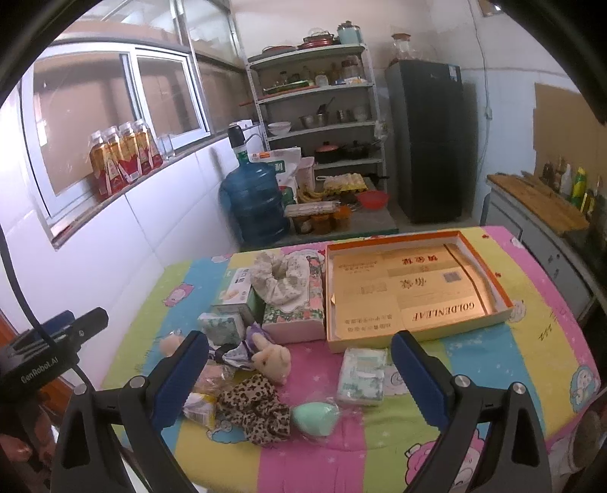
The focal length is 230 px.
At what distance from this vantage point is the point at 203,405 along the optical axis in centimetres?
25.4

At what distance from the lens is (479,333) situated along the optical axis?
0.858 ft

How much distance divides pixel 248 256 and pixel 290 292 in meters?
0.274

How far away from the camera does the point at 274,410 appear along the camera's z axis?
8.98 inches

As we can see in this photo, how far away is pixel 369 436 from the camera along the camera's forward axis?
208mm

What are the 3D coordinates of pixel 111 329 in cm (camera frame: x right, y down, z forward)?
(-44.3, 15.0, 39.6)

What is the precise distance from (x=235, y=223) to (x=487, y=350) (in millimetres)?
1171

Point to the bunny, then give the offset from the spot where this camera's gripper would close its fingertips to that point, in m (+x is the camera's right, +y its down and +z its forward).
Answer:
(271, 358), offset (-0.037, 0.080, 0.143)

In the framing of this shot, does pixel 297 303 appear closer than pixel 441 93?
Yes

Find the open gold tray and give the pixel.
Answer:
(413, 288)

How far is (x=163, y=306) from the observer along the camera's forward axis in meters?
0.476

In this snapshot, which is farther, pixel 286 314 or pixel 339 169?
pixel 339 169

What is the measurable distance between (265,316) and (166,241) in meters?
0.517

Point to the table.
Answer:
(531, 341)

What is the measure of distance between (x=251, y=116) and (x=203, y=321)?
208.7cm

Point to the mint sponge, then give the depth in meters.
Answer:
(314,417), 0.213 meters

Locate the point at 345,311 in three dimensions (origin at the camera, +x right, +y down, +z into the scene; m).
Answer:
(0.071, 0.073, 0.360)

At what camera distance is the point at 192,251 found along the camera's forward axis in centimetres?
78.4

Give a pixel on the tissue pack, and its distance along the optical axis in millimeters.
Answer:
[362,373], 255 millimeters

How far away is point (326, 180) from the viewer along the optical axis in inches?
58.95

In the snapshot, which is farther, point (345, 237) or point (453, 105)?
point (453, 105)

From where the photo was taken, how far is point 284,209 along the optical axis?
115.7 centimetres
